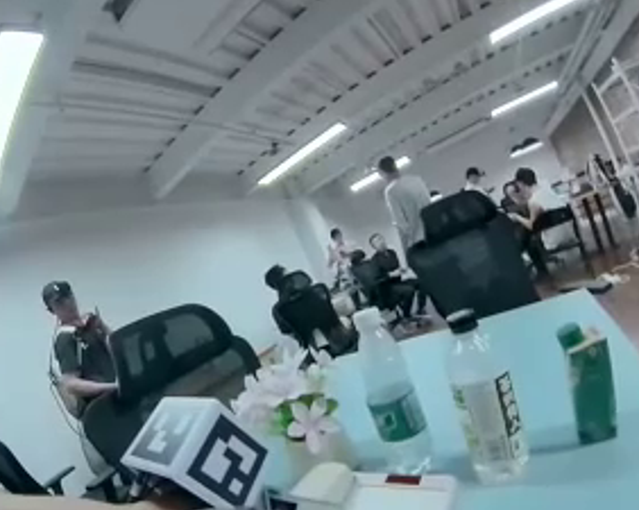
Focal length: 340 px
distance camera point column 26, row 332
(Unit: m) 2.014 meters
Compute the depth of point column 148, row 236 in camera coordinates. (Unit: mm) 3199 millimeters
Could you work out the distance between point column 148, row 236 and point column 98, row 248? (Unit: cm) 54.1 centimeters
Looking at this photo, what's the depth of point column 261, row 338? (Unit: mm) 3780 millimeters
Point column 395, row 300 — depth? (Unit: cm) 401.3 centimeters
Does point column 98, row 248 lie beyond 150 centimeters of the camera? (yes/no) yes
